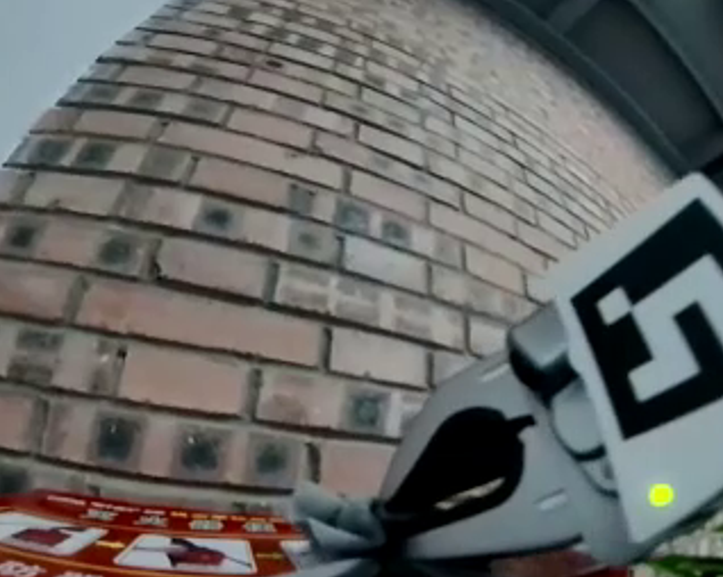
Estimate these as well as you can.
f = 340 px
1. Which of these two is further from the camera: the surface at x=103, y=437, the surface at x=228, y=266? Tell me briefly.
Looks like the surface at x=228, y=266.
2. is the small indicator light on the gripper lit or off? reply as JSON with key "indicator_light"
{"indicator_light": "lit"}
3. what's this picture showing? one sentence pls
A tilted wide-angle view of a brick wall, with a grey gripper carrying a black and white square marker on the right and a red printed surface at the bottom.
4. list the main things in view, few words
brick wall, grey gripper, square marker, red printed surface, dark overhang
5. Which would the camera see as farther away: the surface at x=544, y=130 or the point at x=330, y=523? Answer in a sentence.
It's the surface at x=544, y=130.
